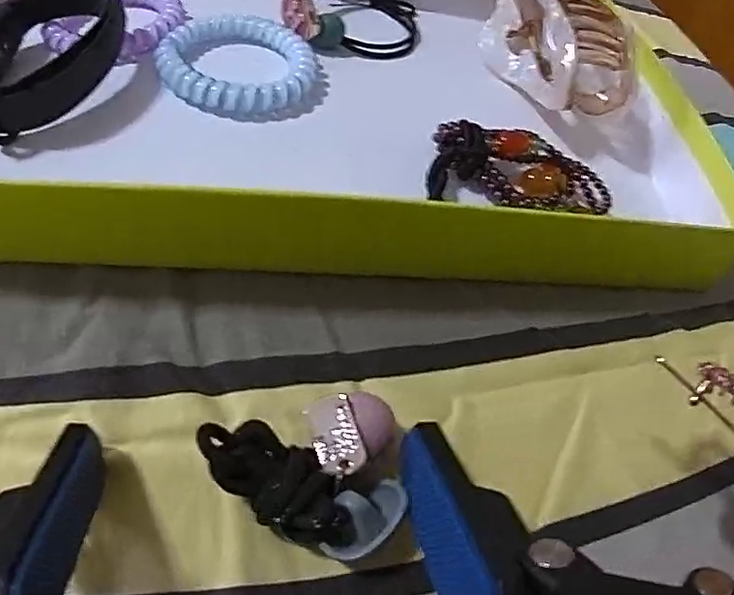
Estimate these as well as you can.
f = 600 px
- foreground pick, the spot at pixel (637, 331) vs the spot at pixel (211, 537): the spot at pixel (211, 537)
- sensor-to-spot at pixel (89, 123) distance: 16.0 centimeters
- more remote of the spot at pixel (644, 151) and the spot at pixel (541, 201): the spot at pixel (644, 151)
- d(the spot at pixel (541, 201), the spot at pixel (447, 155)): 3.4 centimeters
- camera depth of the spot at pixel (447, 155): 17.0 centimeters
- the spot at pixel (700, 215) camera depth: 18.9 centimeters
